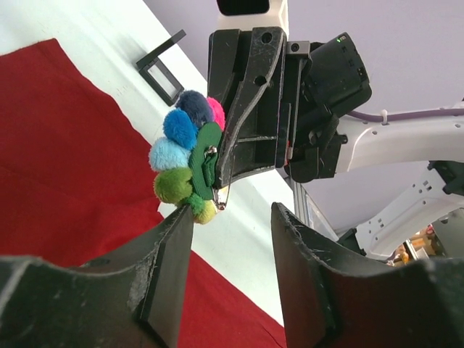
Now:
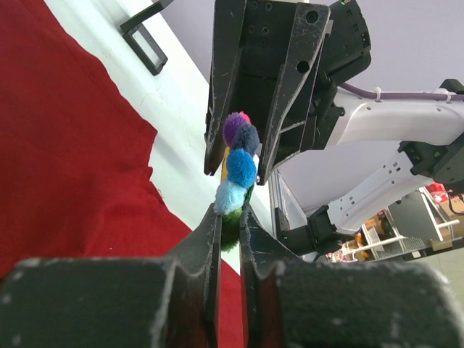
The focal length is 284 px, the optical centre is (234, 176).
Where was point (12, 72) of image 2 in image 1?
[26, 117]
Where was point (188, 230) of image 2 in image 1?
[199, 260]
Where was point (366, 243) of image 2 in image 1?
hidden
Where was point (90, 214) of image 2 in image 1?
[91, 248]
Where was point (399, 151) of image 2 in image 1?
[429, 168]
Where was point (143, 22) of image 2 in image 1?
[159, 57]
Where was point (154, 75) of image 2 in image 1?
[169, 105]
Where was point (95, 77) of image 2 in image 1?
[107, 114]
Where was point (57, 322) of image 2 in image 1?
on the gripper
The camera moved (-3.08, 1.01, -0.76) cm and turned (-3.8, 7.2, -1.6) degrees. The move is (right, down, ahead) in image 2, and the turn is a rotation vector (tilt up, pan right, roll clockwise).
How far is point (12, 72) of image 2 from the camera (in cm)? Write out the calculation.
Same point in image 1: (26, 117)
Lens distortion: small
Without the rotation = (26, 117) rotated by (3.8, -7.2, 1.6) degrees = (-37, 82)
Disparity in x = -37 - 12 = -49 px
Pixels from centre = -37 - 234 = -271 px
Depth = (focal length * move right - pixels from centre * move ahead) / disparity = (284 * (-3.08) - (-271) * (-0.76)) / (-49) = (-874.72 - 205.96) / (-49) = -1080.68 / (-49) = 22.1 cm
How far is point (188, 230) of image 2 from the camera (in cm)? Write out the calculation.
Same point in image 1: (199, 260)
Lens distortion: small
Without the rotation = (199, 260) rotated by (3.8, -7.2, 1.6) degrees = (161, 240)
Disparity in x = 161 - 188 = -27 px
Pixels from centre = 161 - 234 = -73 px
Depth = (focal length * move right - pixels from centre * move ahead) / disparity = (284 * (-3.08) - (-73) * (-0.76)) / (-27) = (-874.72 - 55.48) / (-27) = -930.2 / (-27) = 34.5 cm
